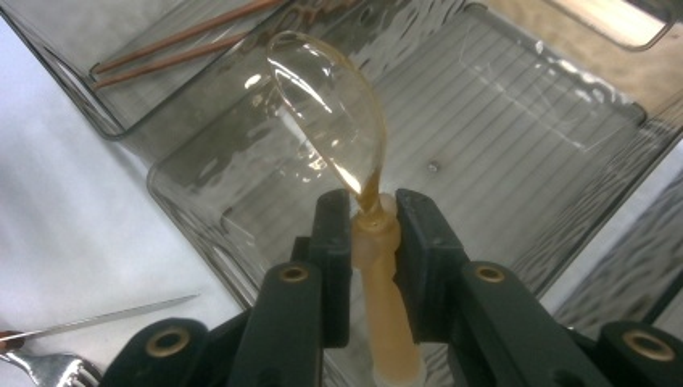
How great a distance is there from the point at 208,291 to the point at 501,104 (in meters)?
0.230

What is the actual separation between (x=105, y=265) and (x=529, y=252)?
26.8 centimetres

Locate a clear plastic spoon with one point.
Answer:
(327, 121)

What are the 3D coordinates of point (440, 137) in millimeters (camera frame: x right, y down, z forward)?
(68, -38, 236)

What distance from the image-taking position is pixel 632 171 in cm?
15.9

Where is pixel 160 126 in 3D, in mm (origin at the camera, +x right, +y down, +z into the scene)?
(-90, -34, 173)

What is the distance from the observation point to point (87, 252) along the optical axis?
0.761ft

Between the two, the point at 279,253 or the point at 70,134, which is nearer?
the point at 279,253

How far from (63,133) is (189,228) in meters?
0.188

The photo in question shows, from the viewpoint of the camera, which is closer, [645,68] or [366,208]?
[366,208]

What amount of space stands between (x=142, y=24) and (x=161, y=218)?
0.169 m

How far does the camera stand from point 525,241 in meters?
0.210

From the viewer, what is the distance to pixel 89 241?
0.770ft

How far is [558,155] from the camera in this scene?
0.225 metres

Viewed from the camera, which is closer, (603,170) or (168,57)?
(603,170)

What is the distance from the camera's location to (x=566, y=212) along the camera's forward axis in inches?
8.36

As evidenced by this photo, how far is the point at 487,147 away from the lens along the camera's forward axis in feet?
0.758

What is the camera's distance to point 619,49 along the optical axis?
218 mm
